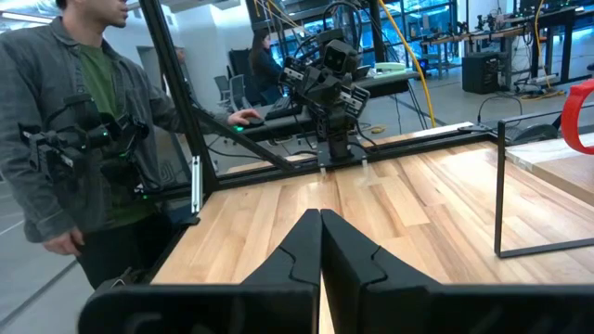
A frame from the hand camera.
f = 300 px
> Point (460, 235) — depth (cm)? Reply in plain English.
Depth: 44.2 cm.
> What's the as-the-crow-flies distance from point (397, 178) to point (109, 22) (cm)? Reply in plain English.
Close to 84.5 cm.
> Point (109, 22) is how far from the camera (cm)? Reply in plain English.
Point (109, 22) sits about 79.9 cm away.
